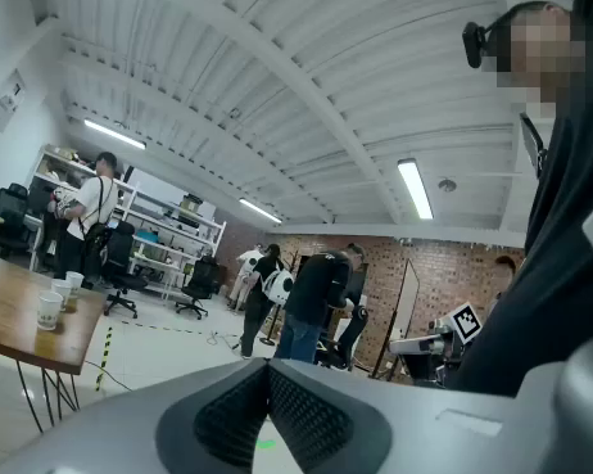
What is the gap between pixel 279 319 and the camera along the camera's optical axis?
377.0cm

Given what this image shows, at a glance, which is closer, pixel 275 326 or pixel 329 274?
pixel 329 274

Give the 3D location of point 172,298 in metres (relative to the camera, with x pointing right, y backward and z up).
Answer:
(-2.532, -3.327, -1.243)

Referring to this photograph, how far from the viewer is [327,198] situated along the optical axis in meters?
3.80

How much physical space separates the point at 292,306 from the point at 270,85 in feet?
6.99

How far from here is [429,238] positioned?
9.537ft

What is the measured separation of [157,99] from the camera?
1849 millimetres

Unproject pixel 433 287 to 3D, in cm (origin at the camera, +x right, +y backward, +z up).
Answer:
(206.7, -260.7, -68.7)

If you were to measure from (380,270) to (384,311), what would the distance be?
0.70 meters

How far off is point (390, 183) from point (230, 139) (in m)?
2.40

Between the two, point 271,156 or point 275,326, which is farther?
point 275,326

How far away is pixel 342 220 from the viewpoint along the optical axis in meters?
4.23

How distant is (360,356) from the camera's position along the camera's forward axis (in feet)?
9.18

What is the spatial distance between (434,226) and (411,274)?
1.37 m

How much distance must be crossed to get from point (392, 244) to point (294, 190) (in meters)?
1.97

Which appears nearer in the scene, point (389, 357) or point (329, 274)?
point (329, 274)

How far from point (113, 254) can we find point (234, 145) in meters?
2.26

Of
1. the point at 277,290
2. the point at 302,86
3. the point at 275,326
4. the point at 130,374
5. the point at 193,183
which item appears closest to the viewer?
the point at 130,374

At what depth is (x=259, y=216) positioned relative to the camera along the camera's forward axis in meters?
5.17

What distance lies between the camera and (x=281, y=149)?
275.8 cm

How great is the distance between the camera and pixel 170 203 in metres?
3.24

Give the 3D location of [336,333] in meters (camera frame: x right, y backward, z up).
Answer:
(0.694, -2.912, -1.540)

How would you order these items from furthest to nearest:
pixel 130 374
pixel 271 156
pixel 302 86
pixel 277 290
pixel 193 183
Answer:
pixel 193 183, pixel 271 156, pixel 277 290, pixel 302 86, pixel 130 374
